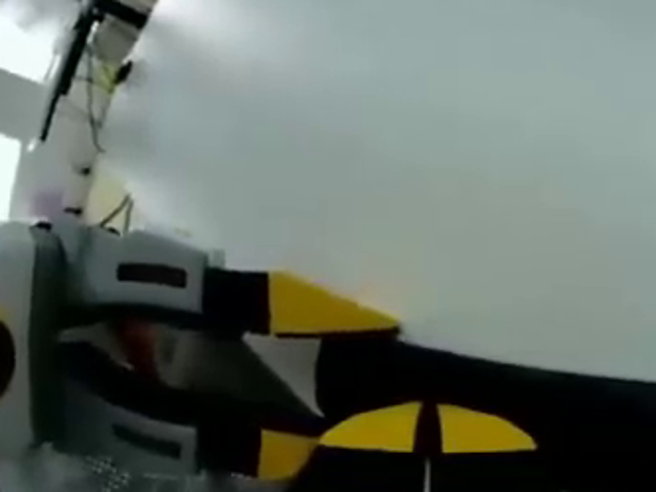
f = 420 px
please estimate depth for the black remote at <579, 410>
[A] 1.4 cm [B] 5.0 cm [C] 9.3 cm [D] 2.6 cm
C
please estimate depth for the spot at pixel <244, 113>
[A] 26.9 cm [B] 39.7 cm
A
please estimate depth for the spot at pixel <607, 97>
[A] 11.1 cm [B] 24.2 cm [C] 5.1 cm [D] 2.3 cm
A
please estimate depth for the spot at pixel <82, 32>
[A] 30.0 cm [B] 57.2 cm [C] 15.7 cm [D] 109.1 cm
B
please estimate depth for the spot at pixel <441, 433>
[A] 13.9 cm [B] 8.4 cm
B
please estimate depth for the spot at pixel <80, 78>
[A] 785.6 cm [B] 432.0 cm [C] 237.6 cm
C
